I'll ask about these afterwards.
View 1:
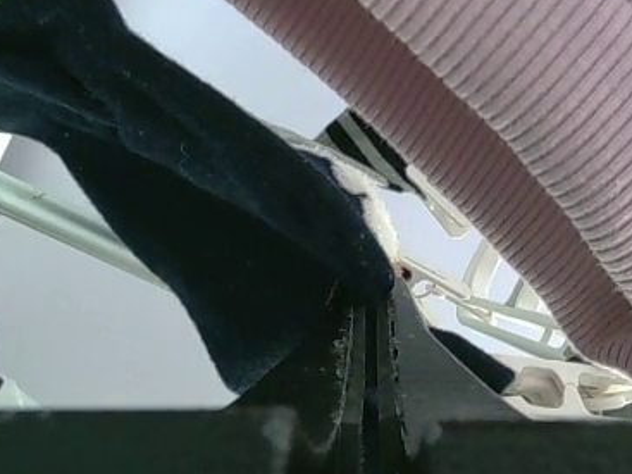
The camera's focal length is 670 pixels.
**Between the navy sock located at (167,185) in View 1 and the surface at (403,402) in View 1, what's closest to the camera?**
the surface at (403,402) in View 1

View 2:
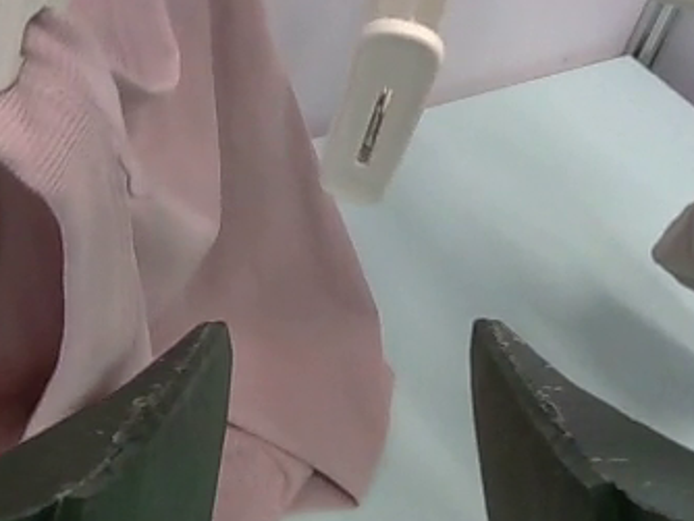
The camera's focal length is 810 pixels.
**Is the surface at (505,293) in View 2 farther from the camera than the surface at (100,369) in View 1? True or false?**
false

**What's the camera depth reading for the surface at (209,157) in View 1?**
approx. 5.2 inches

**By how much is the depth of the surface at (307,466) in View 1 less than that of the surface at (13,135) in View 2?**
4.4 inches

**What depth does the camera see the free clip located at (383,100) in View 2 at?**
approx. 5.4 inches

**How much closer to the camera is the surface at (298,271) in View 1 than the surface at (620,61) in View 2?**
27.5 inches

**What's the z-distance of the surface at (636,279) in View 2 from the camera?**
approx. 24.7 inches

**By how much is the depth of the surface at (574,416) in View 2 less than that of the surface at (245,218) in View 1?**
1.6 inches

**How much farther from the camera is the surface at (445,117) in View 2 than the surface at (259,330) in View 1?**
22.9 inches

